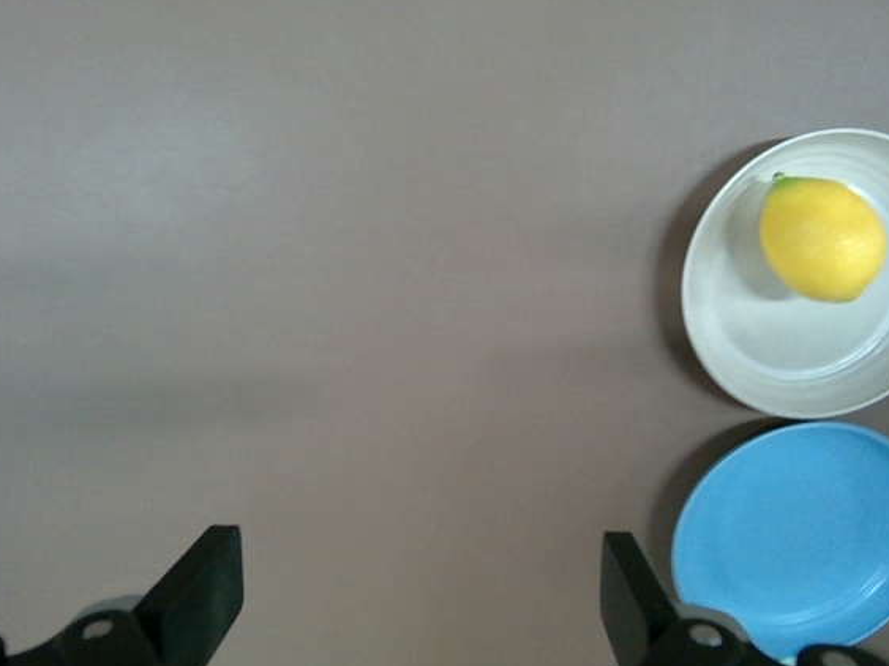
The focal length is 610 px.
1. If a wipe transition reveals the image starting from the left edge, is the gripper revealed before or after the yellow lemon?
before
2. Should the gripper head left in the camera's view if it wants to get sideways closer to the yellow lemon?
no
